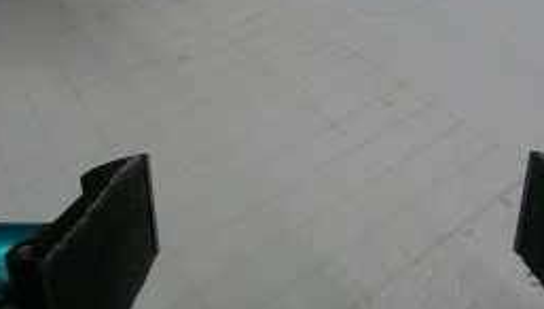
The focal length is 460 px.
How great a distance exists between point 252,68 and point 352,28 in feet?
0.228

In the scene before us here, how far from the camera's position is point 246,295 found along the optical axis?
165mm

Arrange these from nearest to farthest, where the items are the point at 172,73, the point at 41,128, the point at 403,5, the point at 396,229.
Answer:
1. the point at 396,229
2. the point at 41,128
3. the point at 172,73
4. the point at 403,5

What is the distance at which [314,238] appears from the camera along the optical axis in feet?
0.586

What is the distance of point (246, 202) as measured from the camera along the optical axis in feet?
0.643

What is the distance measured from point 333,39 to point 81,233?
0.759 feet

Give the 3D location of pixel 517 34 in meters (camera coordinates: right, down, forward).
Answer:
(0.142, -0.069, 0.261)

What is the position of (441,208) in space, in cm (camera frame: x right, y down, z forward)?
(6.8, 2.2, 18.1)

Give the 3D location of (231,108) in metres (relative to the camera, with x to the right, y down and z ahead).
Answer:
(-0.021, -0.024, 0.241)

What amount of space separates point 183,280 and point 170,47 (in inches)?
6.57

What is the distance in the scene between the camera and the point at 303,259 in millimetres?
173

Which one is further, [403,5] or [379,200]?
[403,5]

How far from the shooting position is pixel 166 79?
267 millimetres

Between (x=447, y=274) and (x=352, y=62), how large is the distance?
0.448 ft

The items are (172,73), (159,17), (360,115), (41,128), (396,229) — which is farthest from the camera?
(159,17)

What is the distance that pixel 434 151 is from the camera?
204 mm

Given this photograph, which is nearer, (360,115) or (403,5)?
(360,115)

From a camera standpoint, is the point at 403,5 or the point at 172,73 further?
the point at 403,5

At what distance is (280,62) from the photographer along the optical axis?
0.266 meters

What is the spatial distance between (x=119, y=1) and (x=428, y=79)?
235 mm

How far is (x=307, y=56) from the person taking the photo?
0.268 metres

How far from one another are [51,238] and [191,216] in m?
0.125

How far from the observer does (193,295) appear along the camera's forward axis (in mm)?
168
